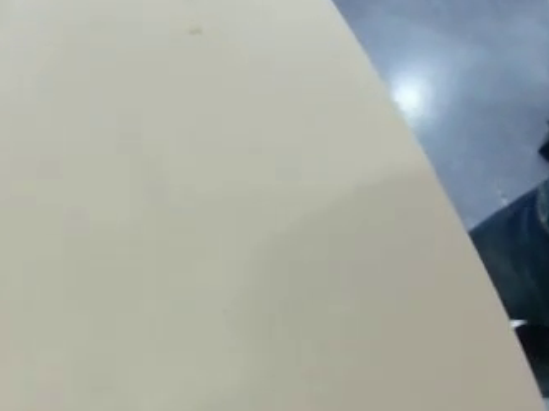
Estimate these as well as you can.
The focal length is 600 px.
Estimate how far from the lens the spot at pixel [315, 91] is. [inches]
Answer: It's roughly 25.1 in from the lens.
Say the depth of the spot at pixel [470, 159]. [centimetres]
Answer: The camera is 187.0 cm from the spot at pixel [470, 159].
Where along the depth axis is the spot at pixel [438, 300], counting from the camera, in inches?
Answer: Somewhere near 22.2 in.
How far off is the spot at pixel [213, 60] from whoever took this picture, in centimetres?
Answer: Depth: 61.7 cm.
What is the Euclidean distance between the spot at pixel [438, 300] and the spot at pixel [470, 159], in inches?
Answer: Approximately 55.5 in.
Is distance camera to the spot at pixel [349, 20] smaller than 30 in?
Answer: Nope.
